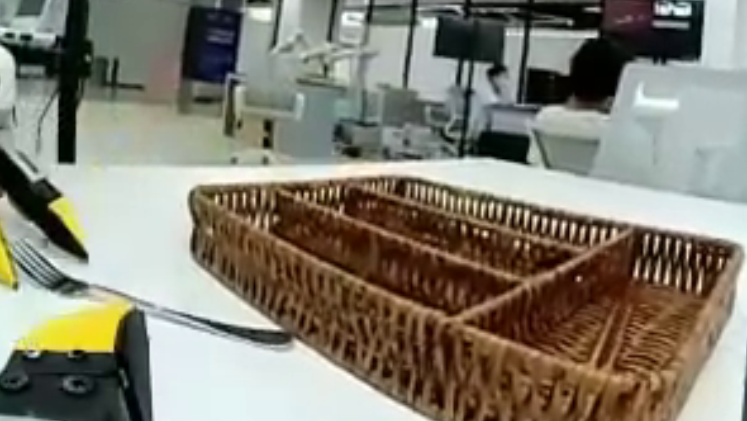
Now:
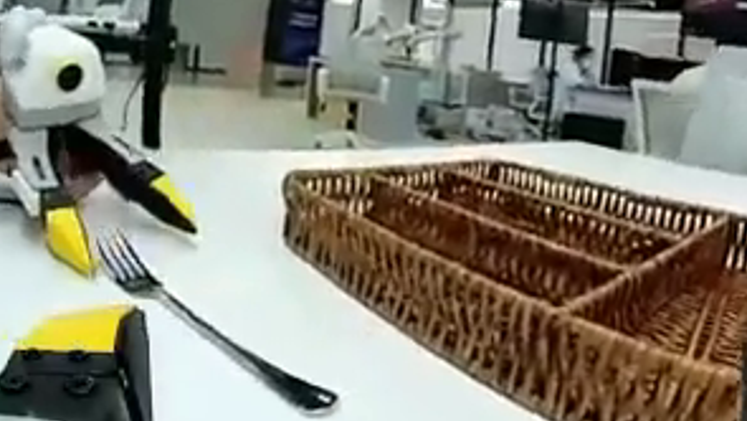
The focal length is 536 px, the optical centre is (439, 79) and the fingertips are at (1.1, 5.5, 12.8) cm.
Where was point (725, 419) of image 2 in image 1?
out of view
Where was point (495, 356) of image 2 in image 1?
[393, 366]
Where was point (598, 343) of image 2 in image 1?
[492, 351]
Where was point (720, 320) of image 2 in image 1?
[625, 330]
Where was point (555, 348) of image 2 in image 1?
[451, 357]
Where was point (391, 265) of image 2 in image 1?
[291, 277]
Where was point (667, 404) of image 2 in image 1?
[564, 410]
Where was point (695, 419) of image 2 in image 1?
out of view
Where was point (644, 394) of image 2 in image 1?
[541, 400]
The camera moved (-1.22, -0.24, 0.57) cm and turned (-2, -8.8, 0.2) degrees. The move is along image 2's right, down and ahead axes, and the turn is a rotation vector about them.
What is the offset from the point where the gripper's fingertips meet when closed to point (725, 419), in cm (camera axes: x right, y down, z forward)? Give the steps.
Match in image 1: out of view, so can't triangulate
Estimated depth ~ 14.8 cm
Right of the camera ~ 10.6 cm
Down from the camera ~ 12.7 cm
Offset = (right, down, depth) - fingertips = (10.6, 12.7, 14.8) - (1.1, 5.5, 12.8) = (9.5, 7.2, 2.0) cm
Between the fingers? no
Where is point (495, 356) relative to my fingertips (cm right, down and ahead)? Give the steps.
Match in image 1: (393, 366)
Lens distortion: too large to triangulate
Estimated depth ~ 23.1 cm
Right of the camera ~ 2.6 cm
Down from the camera ~ 13.3 cm
Offset = (right, down, depth) - fingertips = (2.6, 13.3, 23.1) - (1.1, 5.5, 12.8) = (1.5, 7.8, 10.3) cm
Between the fingers? no
